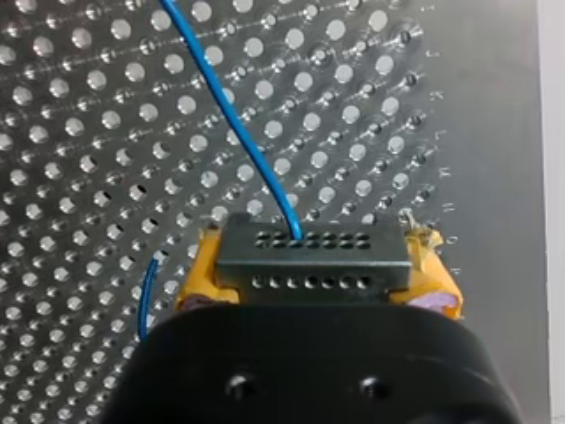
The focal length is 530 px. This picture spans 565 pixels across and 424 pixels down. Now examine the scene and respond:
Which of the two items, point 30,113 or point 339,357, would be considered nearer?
point 339,357

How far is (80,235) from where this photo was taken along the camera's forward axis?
31.2 centimetres

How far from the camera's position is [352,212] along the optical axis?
317 millimetres

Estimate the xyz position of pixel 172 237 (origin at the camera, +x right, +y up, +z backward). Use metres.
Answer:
(-0.064, -0.015, -0.313)

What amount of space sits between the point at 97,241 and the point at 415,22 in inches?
8.30

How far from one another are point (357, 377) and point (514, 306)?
29.4 cm

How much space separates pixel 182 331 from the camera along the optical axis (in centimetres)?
8.6

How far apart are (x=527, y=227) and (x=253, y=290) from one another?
24.6 centimetres

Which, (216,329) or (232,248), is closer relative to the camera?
(216,329)

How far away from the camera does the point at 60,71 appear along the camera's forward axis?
10.94 inches

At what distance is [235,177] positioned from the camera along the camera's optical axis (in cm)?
30.8

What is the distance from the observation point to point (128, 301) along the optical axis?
325 mm

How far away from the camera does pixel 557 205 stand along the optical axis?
40.2 cm

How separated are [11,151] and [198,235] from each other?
0.349 ft

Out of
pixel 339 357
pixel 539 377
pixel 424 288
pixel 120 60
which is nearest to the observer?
pixel 339 357

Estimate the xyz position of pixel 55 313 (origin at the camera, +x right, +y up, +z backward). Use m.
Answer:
(-0.137, -0.062, -0.332)

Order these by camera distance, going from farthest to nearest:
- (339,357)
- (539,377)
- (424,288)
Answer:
(539,377), (424,288), (339,357)

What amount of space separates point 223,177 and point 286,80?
0.213ft

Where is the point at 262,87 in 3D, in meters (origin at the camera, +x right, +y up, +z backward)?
(-0.011, 0.068, -0.293)

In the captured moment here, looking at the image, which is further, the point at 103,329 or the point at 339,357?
the point at 103,329

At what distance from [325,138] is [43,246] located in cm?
17.3

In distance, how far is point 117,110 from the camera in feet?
0.935

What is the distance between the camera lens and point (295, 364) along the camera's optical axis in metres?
0.078
